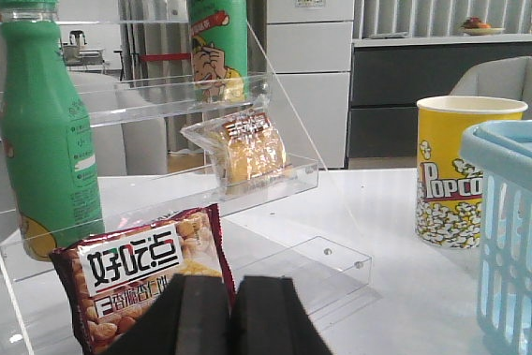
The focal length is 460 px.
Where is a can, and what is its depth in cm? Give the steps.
Pixel: (218, 51)
Edge pixels: (192, 51), (246, 49)
Apparent size = √((246 − 192)² + (51 − 49)²) = 54 px
Real size ≈ 6.1 cm
Depth = focal length × real size / apparent size = 460 × 6.1 / 54 = 52.0 cm
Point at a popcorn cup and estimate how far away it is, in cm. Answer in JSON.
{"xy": [457, 169], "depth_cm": 54.6}
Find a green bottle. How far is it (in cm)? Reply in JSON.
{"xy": [50, 151], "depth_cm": 34.1}
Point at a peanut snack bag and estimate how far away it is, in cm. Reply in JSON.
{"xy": [143, 272], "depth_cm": 35.7}
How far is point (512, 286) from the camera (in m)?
0.35
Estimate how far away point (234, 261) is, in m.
0.58
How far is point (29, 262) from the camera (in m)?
0.35
